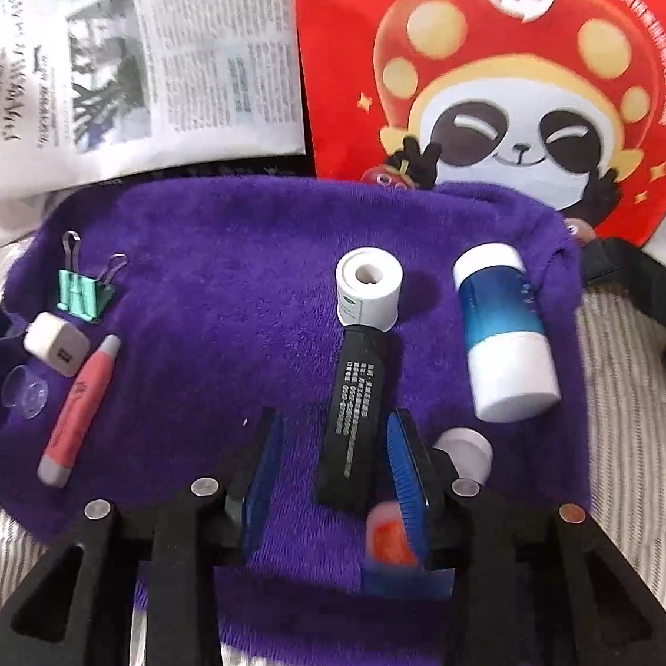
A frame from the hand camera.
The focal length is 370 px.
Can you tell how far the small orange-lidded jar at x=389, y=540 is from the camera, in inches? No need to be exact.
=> Roughly 4 in.
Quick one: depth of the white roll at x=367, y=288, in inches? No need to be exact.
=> Roughly 6 in.
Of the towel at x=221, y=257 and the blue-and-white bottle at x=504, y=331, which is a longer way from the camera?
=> The towel.
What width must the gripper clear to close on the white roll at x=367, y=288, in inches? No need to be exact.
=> Roughly 1 in.
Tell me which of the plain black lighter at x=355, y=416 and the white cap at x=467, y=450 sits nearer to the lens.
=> The white cap.
